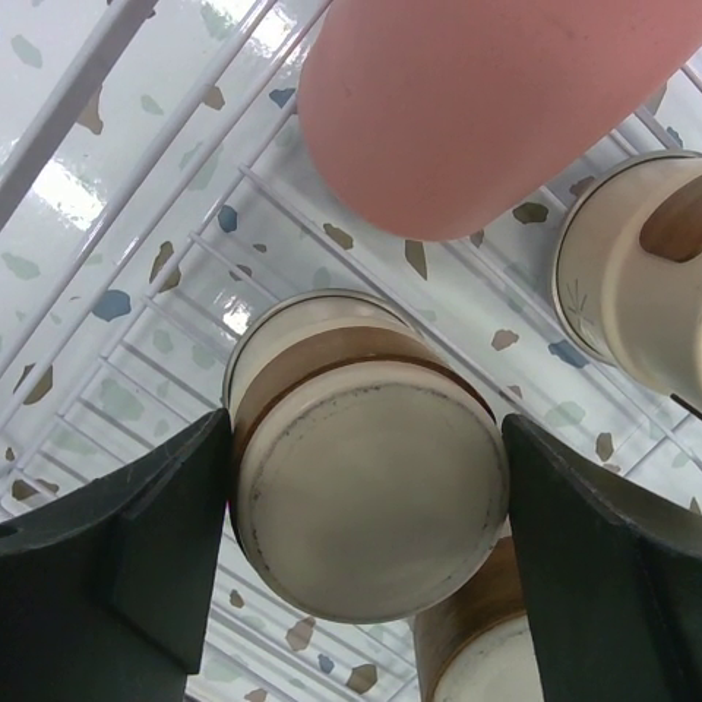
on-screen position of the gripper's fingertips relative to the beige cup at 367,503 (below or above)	above
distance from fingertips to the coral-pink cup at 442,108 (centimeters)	8
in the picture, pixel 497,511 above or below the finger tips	below
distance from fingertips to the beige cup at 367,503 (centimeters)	3
